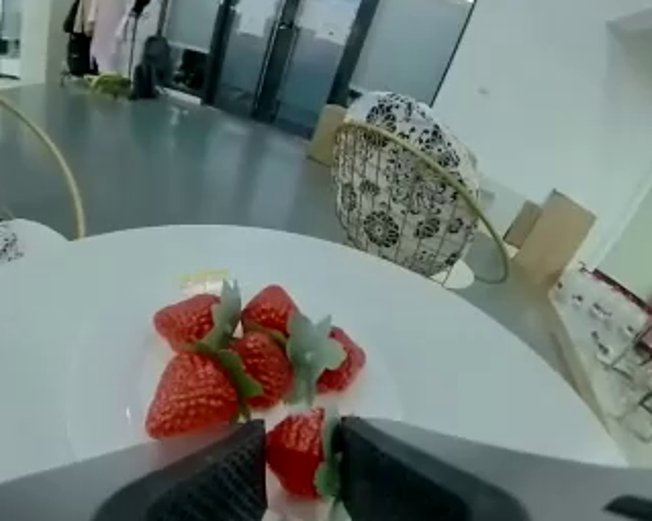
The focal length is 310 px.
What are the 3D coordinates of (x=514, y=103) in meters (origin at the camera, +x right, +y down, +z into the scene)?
(1.752, -1.455, 2.500)

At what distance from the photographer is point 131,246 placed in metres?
0.187

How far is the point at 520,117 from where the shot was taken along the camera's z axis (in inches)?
99.93

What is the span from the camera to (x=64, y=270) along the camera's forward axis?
0.147 metres

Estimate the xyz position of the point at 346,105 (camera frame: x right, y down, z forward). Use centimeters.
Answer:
(24.2, -170.8, 321.8)

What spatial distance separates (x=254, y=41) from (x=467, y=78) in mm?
2308

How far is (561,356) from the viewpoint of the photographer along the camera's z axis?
5.898 ft

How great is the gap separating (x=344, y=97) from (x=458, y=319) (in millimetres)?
3460

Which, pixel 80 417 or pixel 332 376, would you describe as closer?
pixel 80 417

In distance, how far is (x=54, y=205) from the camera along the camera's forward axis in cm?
133.5

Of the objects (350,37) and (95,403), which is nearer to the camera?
(95,403)

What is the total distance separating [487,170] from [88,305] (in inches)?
130.59

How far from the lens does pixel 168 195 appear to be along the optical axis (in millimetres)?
1736

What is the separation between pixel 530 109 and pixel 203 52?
3.627 meters

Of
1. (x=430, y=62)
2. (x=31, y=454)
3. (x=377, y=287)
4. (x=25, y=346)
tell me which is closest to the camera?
(x=31, y=454)

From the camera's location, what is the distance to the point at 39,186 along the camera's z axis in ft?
4.588

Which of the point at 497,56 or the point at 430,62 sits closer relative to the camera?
the point at 497,56

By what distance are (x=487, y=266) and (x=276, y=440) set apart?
2680 millimetres

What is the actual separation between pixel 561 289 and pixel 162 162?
12.612 feet

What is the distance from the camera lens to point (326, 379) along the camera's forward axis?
0.139 m

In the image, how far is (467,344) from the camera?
0.228 meters

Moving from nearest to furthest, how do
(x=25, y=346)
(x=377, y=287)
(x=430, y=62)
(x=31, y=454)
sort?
(x=31, y=454) < (x=25, y=346) < (x=377, y=287) < (x=430, y=62)

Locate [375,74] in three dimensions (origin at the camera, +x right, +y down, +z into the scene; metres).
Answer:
(0.540, -1.966, 3.008)
